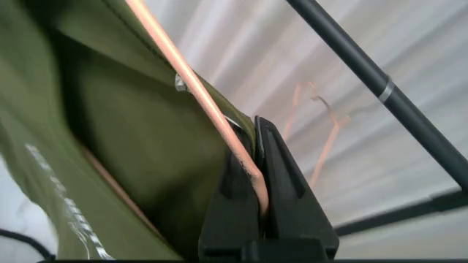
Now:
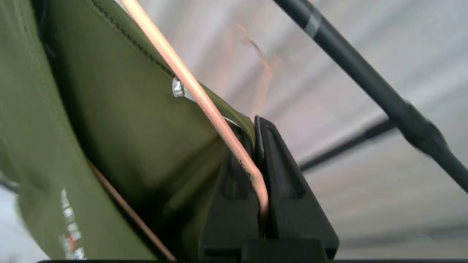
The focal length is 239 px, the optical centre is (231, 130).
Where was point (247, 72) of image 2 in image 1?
[309, 121]
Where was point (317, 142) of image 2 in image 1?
[374, 206]
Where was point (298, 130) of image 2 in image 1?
[354, 188]
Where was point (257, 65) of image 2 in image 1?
[319, 116]
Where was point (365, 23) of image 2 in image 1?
[444, 90]
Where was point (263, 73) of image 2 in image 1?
[325, 124]
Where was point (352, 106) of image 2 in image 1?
[421, 174]
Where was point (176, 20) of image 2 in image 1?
[250, 66]
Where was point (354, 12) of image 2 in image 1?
[432, 78]
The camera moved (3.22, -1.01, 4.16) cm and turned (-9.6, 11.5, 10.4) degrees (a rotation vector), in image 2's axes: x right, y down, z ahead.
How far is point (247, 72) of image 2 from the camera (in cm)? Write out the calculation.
In image 1: (309, 121)
Lens distortion: small
Corrected for the turn = (309, 121) rotated by (9.6, -11.5, -10.4) degrees = (254, 72)
Disparity in x = 254 - 247 = 7 px, too small to triangulate
Depth by eye ≈ 99.7 cm
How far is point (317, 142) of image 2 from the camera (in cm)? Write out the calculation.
In image 1: (374, 206)
Lens distortion: small
Corrected for the turn = (374, 206) rotated by (9.6, -11.5, -10.4) degrees = (319, 139)
Disparity in y = 139 - 142 = -3 px, too small to triangulate
Depth by eye ≈ 110.2 cm
